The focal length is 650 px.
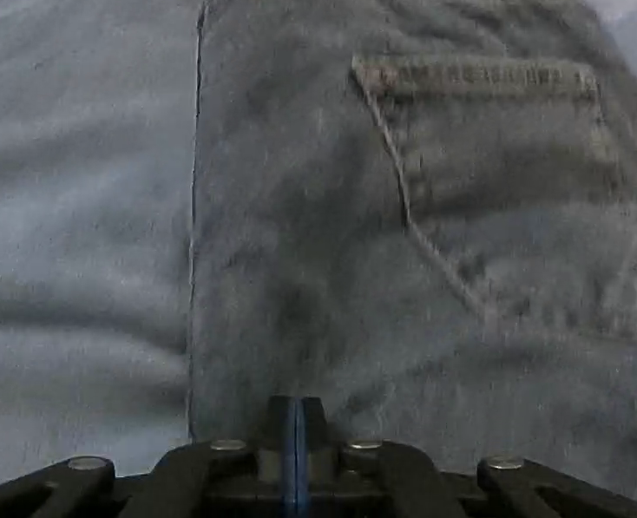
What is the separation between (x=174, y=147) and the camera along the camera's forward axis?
23.4 centimetres

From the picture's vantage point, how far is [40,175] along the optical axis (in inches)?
8.46

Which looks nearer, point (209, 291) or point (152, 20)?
point (209, 291)

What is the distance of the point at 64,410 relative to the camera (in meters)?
0.171

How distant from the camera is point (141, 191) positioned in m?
0.219

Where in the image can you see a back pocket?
(502,182)

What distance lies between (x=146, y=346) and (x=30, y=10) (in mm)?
178

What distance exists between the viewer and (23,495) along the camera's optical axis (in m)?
0.082

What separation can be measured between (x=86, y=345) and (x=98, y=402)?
0.059 feet

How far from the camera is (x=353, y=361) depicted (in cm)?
18.6

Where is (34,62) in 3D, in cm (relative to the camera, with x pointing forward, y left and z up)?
(24.4, 11.8, 8.3)

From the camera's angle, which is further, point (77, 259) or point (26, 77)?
point (26, 77)

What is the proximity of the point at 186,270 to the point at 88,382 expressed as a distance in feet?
0.155

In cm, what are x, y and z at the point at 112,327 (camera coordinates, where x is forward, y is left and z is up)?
(18.7, 6.2, -2.0)

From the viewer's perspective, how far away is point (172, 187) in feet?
0.730

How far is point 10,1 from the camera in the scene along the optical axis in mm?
262

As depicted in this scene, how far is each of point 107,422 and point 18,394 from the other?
0.028 meters
